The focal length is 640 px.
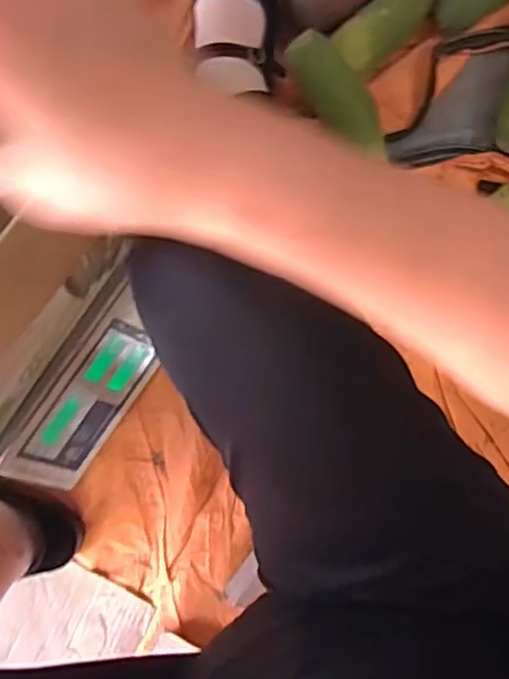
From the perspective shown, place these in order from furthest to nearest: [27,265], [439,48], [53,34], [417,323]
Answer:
[439,48] → [27,265] → [417,323] → [53,34]

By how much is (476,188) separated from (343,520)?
46.9cm

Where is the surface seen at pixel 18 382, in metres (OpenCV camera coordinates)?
(-0.214, 0.036, 0.612)

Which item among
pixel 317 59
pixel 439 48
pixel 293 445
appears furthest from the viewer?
pixel 439 48

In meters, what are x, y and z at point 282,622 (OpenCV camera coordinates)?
(0.020, 0.180, 0.431)

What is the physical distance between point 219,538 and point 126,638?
161mm

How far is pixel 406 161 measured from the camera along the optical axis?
2.292 feet

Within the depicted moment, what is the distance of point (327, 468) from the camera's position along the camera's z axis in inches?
15.13

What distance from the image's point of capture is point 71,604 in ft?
2.634

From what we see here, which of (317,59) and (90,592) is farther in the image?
(90,592)

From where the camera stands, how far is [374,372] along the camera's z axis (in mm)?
359

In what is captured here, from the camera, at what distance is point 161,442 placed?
30.27 inches

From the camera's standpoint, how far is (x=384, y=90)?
71.0 centimetres

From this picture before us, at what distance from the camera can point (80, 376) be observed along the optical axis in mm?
711

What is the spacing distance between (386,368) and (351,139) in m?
0.374

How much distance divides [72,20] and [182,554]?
66.0 centimetres

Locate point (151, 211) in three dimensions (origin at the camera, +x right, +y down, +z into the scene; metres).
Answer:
(-0.032, -0.042, 0.205)

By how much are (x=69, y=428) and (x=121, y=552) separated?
172 mm

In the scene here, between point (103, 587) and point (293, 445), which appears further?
point (103, 587)

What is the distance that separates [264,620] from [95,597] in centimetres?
41.7

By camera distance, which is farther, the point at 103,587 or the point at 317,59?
the point at 103,587

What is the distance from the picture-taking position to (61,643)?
0.803 metres

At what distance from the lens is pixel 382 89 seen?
0.711 metres
